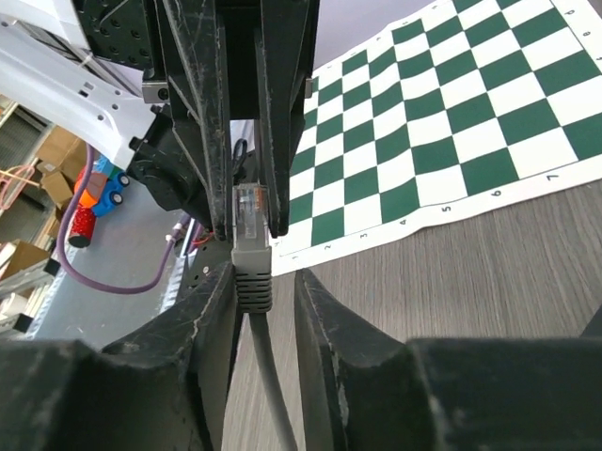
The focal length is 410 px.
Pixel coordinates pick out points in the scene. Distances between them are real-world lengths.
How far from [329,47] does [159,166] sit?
0.345 m

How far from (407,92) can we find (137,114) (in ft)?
0.927

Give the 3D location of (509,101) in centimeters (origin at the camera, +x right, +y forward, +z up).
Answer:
(17.7, 35.9, 10.7)

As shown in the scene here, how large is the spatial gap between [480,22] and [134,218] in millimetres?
568

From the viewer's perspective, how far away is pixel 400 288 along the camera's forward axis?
31.9 cm

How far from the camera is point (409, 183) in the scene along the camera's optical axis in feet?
1.214

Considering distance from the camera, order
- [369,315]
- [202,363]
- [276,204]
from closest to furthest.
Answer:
[202,363], [276,204], [369,315]

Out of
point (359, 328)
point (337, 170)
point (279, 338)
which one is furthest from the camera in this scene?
point (337, 170)

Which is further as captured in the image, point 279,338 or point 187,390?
point 279,338

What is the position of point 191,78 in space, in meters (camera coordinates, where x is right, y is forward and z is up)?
(-0.036, 0.129, 0.048)

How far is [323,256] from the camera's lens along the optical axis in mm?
382

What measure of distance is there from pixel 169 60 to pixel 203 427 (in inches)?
5.62

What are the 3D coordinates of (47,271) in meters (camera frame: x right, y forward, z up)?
(-0.491, 0.750, -0.088)

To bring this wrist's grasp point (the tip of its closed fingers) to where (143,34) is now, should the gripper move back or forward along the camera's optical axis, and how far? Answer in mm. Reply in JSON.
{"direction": "forward", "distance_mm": 98}

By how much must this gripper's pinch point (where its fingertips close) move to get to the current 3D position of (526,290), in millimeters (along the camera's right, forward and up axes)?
(157, 119, -24)

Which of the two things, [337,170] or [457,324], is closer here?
[457,324]

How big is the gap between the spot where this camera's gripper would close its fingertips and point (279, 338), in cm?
22.5

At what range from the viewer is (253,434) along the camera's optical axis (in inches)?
12.61

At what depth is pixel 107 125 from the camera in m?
0.379

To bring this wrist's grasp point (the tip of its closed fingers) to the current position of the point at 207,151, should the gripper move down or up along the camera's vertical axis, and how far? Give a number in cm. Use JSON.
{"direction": "up", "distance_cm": 4.1}

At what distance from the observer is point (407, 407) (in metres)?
0.033

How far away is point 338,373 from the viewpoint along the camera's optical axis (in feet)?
0.143

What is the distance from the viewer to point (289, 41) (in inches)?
5.32

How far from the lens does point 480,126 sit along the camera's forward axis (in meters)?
0.362

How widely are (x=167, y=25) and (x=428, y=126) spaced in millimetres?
299

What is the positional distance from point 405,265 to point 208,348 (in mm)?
276

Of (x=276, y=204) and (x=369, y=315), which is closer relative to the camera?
(x=276, y=204)
